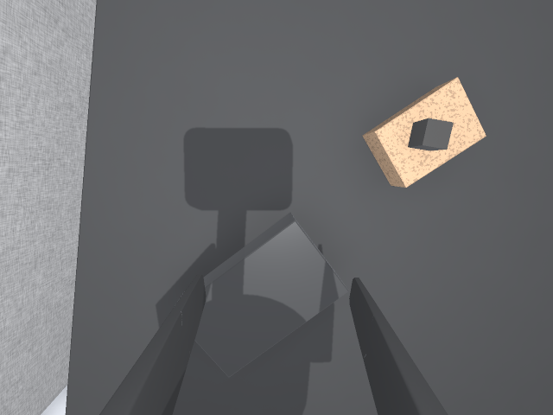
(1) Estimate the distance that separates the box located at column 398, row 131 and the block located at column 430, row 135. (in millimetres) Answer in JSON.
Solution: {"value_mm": 24}
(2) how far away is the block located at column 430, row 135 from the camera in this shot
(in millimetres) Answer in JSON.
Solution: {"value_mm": 183}
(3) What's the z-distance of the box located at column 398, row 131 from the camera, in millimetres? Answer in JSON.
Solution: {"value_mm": 201}
